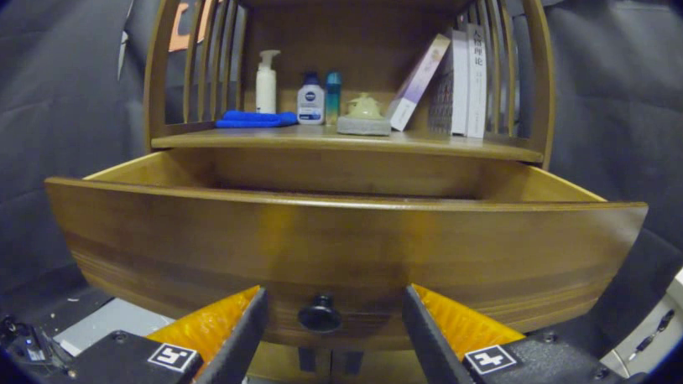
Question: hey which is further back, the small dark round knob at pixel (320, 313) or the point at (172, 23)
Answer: For the small dark round knob at pixel (320, 313) versus the point at (172, 23), the deeper object is the point at (172, 23).

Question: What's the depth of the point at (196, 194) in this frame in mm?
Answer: The camera is separated from the point at (196, 194) by 135 millimeters.

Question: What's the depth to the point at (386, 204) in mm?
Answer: From the viewpoint of this photo, the point at (386, 204) is 130 millimeters away.

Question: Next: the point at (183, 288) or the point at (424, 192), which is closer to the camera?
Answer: Of the point at (183, 288) and the point at (424, 192), the lower depth value goes to the point at (183, 288).

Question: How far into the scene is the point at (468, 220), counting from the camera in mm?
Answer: The estimated depth of the point at (468, 220) from the camera is 130 millimeters.

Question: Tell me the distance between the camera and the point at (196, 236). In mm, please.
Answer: The depth of the point at (196, 236) is 142 millimeters.

